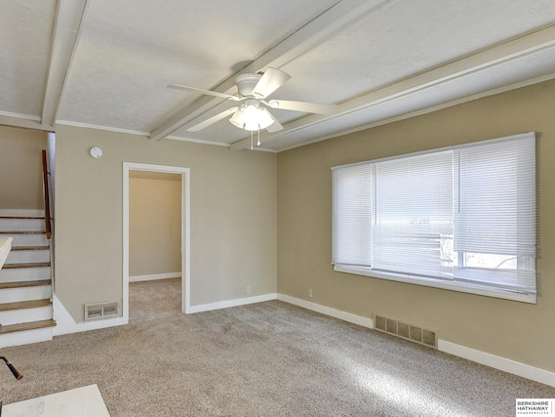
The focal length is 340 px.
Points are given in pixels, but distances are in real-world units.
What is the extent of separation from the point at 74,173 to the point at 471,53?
4.23m

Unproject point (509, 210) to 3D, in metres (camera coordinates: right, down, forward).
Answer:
(2.00, 0.02, 2.94)

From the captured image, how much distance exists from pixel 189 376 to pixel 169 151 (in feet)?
9.77

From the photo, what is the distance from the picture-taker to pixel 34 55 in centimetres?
237

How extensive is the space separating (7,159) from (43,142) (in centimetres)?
56

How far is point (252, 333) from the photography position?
3.98 m

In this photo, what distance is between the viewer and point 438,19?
6.60 feet

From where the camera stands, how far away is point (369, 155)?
4.20m

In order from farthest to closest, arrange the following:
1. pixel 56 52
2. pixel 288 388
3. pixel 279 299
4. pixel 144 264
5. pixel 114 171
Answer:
1. pixel 144 264
2. pixel 279 299
3. pixel 114 171
4. pixel 288 388
5. pixel 56 52

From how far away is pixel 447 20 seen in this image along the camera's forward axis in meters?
2.03

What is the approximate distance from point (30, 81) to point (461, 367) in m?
4.50

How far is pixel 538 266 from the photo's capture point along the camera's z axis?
9.20ft

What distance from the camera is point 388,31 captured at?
2.14 metres

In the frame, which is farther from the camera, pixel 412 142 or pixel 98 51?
pixel 412 142

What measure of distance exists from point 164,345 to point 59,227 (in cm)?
188

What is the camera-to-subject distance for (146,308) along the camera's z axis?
5093 mm

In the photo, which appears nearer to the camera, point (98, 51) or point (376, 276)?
point (98, 51)

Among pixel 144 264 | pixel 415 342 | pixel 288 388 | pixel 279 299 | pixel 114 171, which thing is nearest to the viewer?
pixel 288 388

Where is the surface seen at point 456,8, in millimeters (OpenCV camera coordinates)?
(1004, -1119, 1907)

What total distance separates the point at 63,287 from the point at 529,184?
4.89 meters

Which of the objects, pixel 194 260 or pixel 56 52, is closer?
pixel 56 52

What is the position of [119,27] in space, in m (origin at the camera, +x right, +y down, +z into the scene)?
(-0.96, -1.10, 2.06)

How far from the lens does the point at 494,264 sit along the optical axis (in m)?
3.06
